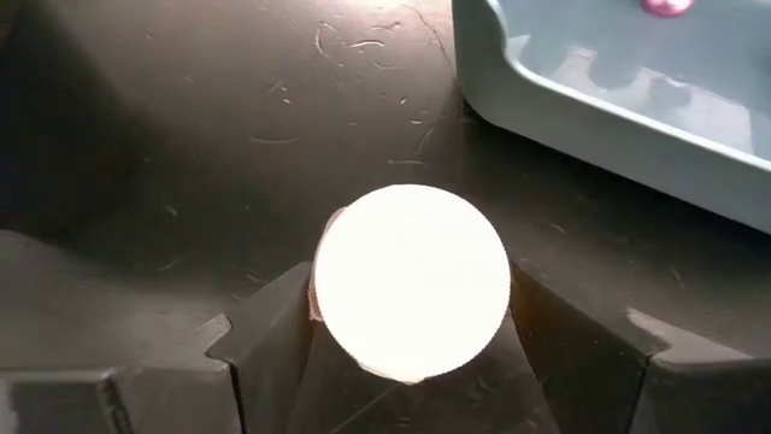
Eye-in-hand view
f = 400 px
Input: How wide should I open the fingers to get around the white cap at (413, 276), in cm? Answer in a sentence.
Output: The width of the white cap at (413, 276) is 4.5 cm.
